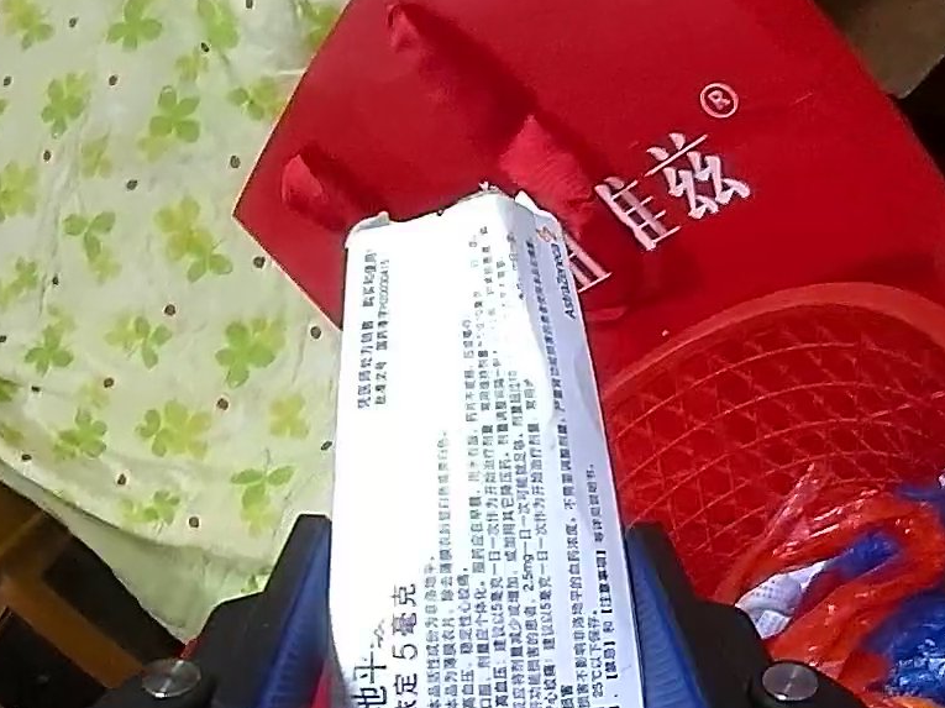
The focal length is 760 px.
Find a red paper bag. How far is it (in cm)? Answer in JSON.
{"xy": [582, 43], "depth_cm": 26.5}
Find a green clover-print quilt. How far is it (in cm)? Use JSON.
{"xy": [136, 155], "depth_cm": 113.4}
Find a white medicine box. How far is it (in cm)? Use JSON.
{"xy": [477, 513], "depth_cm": 11.1}
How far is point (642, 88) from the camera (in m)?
0.27
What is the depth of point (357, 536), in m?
0.11
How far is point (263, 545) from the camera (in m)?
1.06
